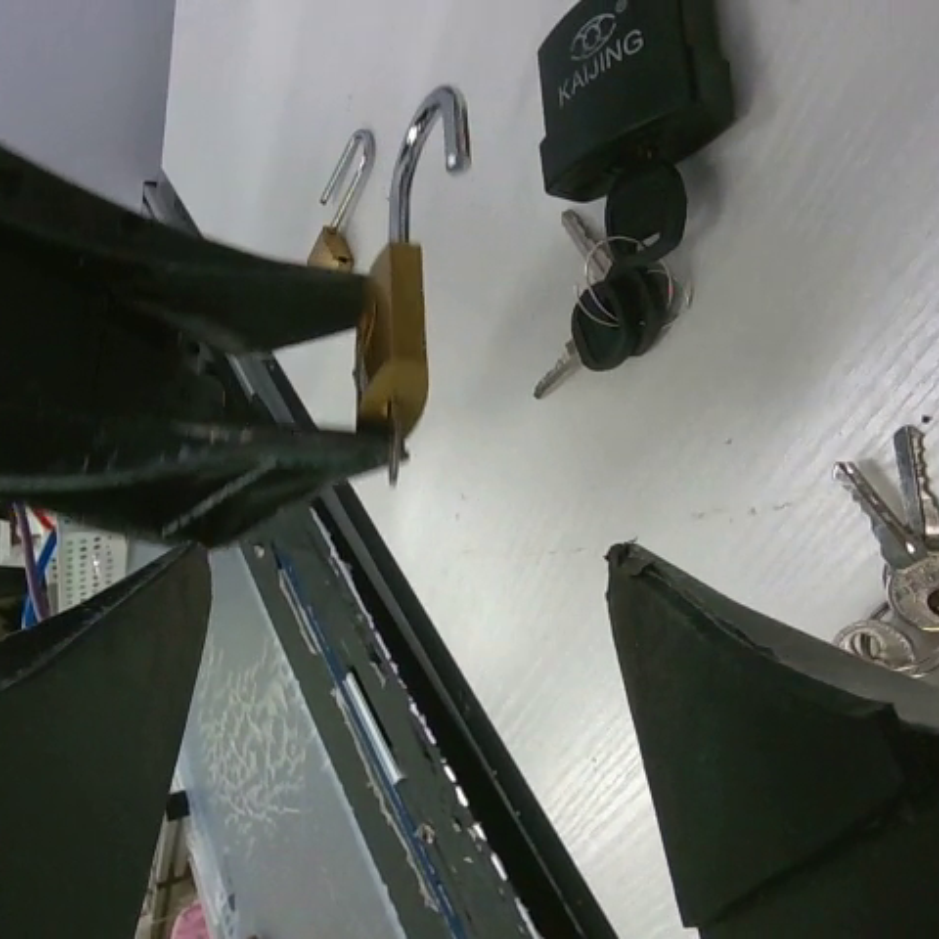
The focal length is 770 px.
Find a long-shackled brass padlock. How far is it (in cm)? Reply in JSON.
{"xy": [392, 366], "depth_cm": 18.6}
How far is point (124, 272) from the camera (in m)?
0.21
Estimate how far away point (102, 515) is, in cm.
21.1
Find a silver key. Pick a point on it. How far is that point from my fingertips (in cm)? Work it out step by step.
Where the fingertips would meet: at (407, 558), depth ~ 14.9 cm
Silver key: at (900, 548), depth ~ 17.5 cm
Ahead = object depth - fingertip depth = 17.5 - 14.9 = 2.6 cm
Right of the fingertips ~ 11.4 cm
Down from the fingertips ~ 0.1 cm
Total distance = sqrt(ahead**2 + right**2 + down**2) = sqrt(2.6**2 + 11.4**2 + 0.1**2) = 11.7 cm
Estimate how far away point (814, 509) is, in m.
0.20
